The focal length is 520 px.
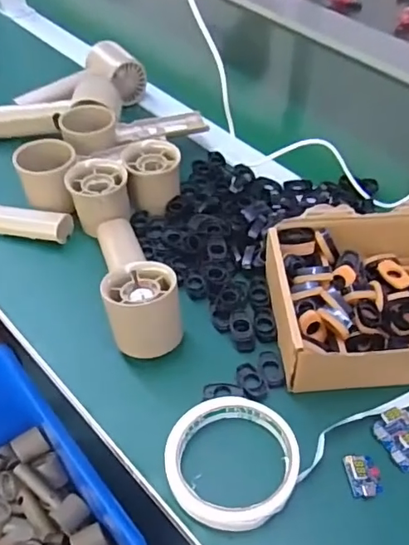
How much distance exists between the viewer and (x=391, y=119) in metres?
1.295

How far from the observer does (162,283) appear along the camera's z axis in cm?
41.9

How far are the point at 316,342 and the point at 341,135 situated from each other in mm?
1111

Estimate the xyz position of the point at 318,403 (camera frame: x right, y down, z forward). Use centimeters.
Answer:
(9.2, 10.5, 39.4)

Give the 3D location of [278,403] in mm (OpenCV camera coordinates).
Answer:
(58, 104, 392)

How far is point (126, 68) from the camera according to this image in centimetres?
68.2

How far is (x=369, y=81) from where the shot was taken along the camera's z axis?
130.2 centimetres

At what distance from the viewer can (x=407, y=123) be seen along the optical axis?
1.262 meters

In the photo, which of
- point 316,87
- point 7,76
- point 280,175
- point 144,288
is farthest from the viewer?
point 316,87

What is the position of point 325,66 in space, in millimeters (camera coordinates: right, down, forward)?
(304, -492, 1358)

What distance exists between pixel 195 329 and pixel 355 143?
108.4cm

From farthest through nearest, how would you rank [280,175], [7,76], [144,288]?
[7,76], [280,175], [144,288]

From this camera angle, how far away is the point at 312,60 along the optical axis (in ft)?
4.503

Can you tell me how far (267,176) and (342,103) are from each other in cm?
89.5

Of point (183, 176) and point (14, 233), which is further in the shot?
point (183, 176)

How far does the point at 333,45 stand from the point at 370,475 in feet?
3.943

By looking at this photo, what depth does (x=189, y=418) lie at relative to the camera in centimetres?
36.6

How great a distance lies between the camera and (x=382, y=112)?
1.299 m

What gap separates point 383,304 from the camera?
16.80 inches

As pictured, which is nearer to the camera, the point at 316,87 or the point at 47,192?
the point at 47,192

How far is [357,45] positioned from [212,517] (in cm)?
122.4

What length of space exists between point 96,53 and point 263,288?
391 millimetres
